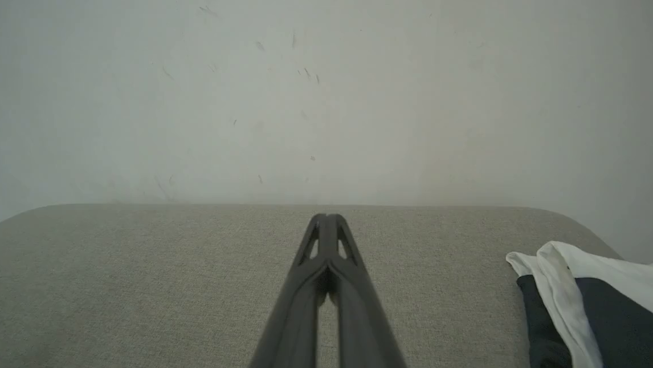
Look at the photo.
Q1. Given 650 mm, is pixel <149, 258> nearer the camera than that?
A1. yes

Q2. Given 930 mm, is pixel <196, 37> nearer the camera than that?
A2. yes

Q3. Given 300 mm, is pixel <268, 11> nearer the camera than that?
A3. no

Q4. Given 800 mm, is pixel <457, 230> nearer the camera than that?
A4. yes

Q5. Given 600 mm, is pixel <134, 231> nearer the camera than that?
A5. yes

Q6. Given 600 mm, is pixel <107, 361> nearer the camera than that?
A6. yes

